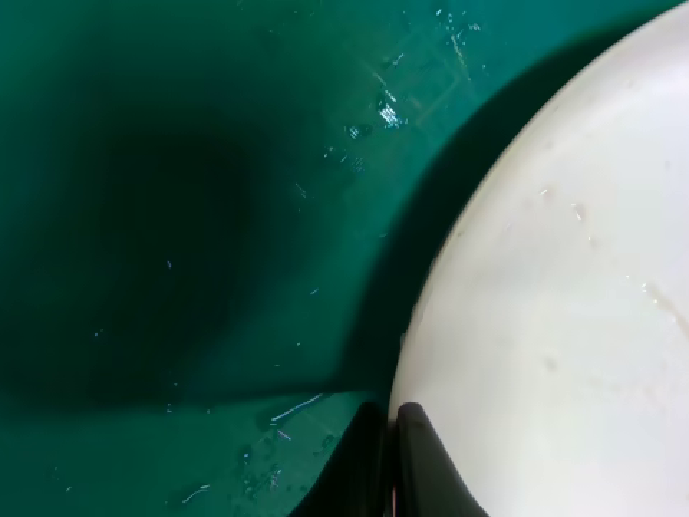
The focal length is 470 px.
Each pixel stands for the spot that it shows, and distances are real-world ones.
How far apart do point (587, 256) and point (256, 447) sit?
0.089 meters

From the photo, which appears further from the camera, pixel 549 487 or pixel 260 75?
pixel 549 487

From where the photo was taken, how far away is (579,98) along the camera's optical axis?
9.9 cm

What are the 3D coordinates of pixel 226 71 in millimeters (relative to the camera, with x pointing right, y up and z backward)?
(-22, 35, -90)

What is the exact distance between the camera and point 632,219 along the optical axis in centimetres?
10.5

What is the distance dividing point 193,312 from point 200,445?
0.102ft

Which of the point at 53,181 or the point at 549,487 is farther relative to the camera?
the point at 549,487

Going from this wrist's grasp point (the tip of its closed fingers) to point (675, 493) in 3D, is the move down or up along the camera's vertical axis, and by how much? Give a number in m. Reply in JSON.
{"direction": "down", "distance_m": 0.034}

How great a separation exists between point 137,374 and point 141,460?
0.067ft

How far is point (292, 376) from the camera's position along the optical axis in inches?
4.16

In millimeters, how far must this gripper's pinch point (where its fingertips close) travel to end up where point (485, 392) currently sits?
28

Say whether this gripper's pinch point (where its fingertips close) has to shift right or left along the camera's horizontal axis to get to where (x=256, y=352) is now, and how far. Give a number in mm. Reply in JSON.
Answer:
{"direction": "left", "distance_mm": 27}

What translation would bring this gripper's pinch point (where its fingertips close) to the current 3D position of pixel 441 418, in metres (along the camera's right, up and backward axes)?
(0.014, -0.003, -0.012)

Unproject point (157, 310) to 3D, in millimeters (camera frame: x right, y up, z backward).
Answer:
(-38, -11, -99)

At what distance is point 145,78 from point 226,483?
0.087 m

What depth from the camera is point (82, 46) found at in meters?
0.087

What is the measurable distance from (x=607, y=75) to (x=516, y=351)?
0.066 m

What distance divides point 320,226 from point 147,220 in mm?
34

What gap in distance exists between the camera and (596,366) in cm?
11.1

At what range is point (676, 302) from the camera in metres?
0.112

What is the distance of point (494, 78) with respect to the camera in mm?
97

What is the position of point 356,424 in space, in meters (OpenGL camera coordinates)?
(0.002, -0.029, -0.081)

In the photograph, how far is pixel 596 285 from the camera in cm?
10.7

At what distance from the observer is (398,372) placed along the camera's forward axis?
0.106 metres
